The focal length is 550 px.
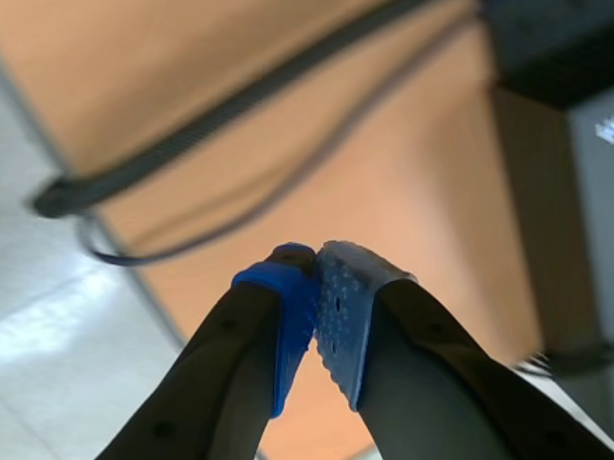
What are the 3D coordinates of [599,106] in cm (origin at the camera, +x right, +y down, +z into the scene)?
(13.3, -5.6, 26.2)

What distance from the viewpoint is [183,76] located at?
27.7cm

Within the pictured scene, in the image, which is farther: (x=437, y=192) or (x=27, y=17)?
(x=437, y=192)

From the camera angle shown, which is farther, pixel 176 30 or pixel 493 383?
pixel 176 30

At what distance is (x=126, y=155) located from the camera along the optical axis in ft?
0.888

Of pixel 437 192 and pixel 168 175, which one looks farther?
pixel 437 192

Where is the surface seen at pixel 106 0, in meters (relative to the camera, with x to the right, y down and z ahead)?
(-0.094, -0.108, 0.255)

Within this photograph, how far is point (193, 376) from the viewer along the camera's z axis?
77 millimetres

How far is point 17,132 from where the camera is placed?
873mm

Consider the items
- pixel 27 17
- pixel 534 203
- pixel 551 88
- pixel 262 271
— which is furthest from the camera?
pixel 534 203

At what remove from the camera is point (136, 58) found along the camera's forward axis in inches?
10.55

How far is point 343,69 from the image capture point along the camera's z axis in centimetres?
29.6

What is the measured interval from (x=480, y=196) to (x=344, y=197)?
90 millimetres

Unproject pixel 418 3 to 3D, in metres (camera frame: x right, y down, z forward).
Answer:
(0.052, -0.107, 0.266)

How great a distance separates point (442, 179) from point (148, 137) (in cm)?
17.5

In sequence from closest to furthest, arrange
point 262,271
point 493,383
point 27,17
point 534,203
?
point 493,383
point 262,271
point 27,17
point 534,203

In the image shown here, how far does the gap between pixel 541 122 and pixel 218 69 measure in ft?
0.539

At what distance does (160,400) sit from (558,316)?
0.355 m

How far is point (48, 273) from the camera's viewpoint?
967 mm

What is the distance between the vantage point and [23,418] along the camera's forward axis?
1072 millimetres

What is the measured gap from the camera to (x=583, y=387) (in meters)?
0.387

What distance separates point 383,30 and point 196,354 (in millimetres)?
226
